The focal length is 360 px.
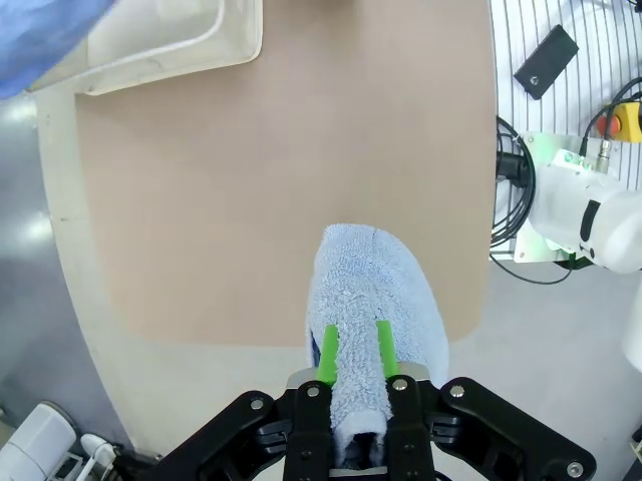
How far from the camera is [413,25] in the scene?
381 millimetres

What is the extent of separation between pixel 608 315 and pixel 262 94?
76.38 inches

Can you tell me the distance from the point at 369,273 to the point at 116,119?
1.498 feet

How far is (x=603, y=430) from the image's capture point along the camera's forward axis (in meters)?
1.700

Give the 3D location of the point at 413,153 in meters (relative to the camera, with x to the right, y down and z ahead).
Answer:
(0.117, -0.114, 0.436)

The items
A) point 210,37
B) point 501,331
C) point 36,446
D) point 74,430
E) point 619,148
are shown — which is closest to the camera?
point 210,37

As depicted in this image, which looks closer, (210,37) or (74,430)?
(210,37)

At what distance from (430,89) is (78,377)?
241.4cm

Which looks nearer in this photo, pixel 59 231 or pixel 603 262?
pixel 603 262

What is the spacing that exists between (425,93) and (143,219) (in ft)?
1.394

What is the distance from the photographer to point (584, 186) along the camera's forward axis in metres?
0.431

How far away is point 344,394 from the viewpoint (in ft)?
0.336

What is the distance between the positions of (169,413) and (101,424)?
2.296ft

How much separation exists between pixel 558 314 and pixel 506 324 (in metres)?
0.287

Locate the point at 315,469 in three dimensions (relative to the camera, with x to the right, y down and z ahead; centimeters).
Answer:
(-0.1, 5.3, 7.5)

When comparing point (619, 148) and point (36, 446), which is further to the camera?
point (36, 446)

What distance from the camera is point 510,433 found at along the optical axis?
0.079m

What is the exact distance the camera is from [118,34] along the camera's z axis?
1.296ft

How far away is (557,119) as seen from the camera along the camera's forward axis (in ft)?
1.711

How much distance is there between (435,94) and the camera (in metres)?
0.408

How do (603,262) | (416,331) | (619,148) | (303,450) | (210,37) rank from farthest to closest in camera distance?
1. (619,148)
2. (603,262)
3. (210,37)
4. (416,331)
5. (303,450)

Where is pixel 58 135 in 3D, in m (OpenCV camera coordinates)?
(-1.220, -0.511, 1.333)

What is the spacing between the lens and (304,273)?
1.643ft
